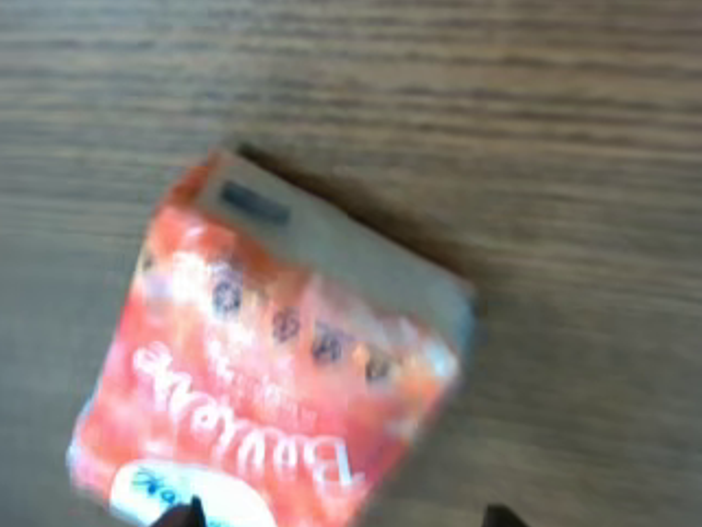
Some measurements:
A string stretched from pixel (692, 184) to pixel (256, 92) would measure 0.073 metres.
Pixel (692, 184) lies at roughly 0.113 metres from the camera.
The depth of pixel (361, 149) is 0.124 metres.
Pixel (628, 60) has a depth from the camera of 0.107 metres.
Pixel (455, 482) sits 0.150 metres from the camera.
